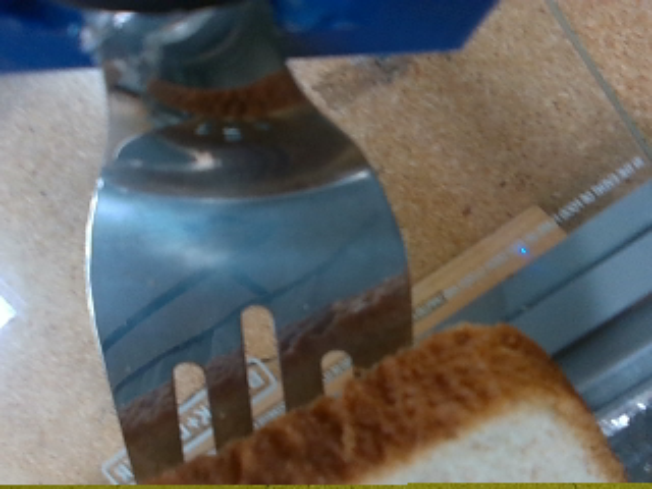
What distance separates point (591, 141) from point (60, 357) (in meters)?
0.210

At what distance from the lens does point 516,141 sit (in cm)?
21.3

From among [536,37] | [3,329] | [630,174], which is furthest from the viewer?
[3,329]

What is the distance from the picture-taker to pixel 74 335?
0.238 meters

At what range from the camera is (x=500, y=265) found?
0.529ft

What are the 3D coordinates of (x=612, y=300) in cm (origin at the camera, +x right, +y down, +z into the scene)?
(6.9, 1.5, 15.7)

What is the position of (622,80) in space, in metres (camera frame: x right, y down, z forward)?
(0.095, -0.053, 0.208)

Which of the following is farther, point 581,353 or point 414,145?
point 414,145

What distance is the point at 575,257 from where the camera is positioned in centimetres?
15.7

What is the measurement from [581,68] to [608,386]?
10.7 cm

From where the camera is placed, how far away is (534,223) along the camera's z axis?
0.210 m

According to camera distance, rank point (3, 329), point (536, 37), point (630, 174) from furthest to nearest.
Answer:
point (3, 329) → point (536, 37) → point (630, 174)

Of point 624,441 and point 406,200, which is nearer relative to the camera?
point 624,441

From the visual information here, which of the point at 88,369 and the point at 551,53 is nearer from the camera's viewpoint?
the point at 551,53

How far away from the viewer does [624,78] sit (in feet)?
0.681

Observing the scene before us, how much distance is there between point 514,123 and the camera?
0.211m

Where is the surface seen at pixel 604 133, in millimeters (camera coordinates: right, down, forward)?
(91, -37, 213)

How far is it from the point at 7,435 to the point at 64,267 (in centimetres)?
8.1

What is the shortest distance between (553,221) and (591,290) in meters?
0.020

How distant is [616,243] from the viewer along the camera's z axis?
0.155 m

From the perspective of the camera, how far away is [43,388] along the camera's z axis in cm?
24.6

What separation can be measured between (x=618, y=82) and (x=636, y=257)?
81 mm

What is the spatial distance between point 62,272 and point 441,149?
14.3cm
